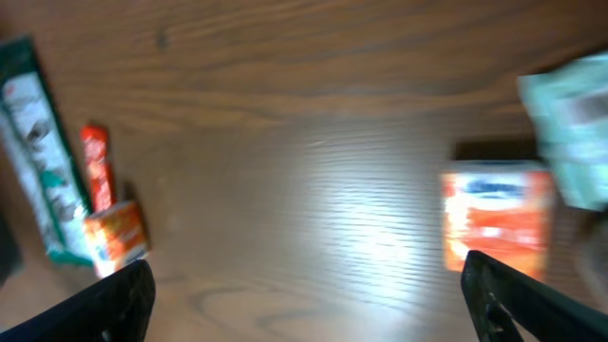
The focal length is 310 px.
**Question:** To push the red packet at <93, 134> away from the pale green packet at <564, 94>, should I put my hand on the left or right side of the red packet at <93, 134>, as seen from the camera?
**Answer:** right

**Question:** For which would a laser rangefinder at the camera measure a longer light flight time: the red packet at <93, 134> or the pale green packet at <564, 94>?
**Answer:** the red packet

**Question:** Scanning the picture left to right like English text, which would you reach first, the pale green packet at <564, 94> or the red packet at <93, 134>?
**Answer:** the red packet

